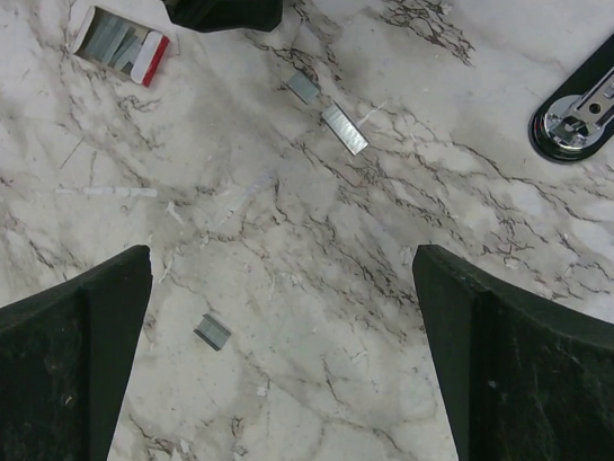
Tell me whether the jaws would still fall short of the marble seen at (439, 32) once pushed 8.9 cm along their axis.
Yes.

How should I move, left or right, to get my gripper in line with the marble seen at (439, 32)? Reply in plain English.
My answer: right.

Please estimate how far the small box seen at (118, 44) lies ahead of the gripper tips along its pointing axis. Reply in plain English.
Around 21 cm forward.

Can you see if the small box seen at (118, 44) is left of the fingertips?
Yes.

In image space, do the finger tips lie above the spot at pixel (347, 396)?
Yes.

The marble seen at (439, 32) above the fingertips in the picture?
Yes.

